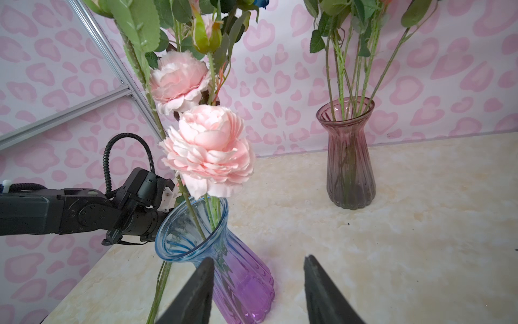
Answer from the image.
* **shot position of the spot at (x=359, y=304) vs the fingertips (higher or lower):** lower
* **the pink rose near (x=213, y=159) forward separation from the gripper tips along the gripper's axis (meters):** 0.055
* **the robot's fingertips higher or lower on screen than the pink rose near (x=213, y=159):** lower
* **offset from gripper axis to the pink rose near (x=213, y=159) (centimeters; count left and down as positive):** (3.0, -3.2)
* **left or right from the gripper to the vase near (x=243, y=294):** left
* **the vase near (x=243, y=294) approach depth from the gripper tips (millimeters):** 101
